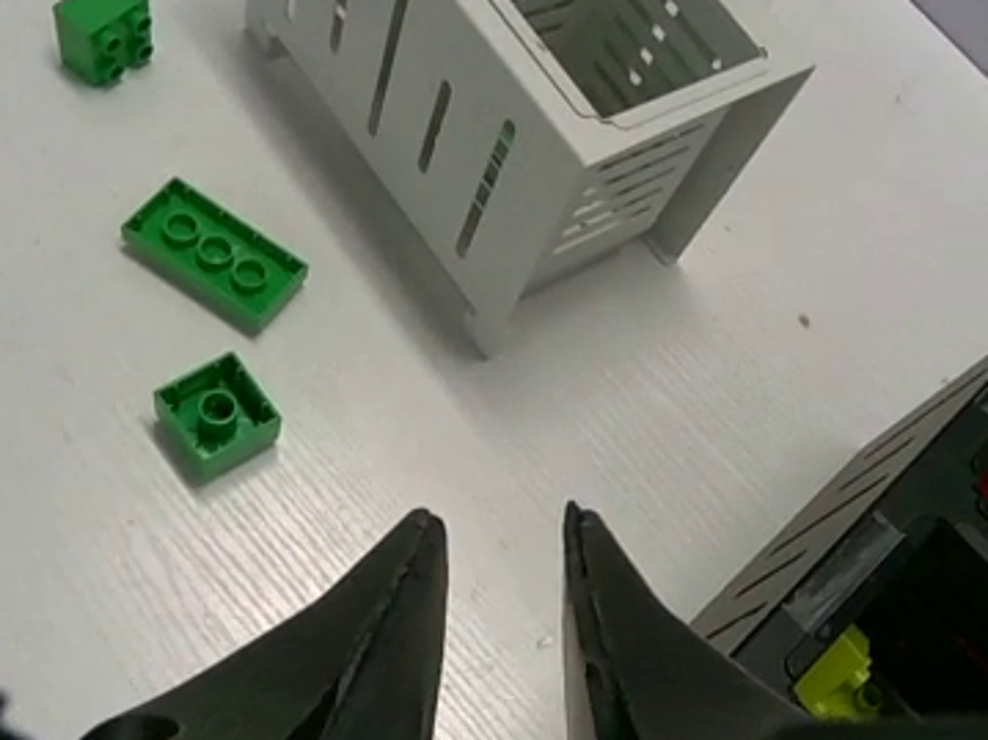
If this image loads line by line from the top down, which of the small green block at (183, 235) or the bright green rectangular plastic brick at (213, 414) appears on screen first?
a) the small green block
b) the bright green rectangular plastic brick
a

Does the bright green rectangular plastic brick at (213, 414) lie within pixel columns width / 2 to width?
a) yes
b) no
b

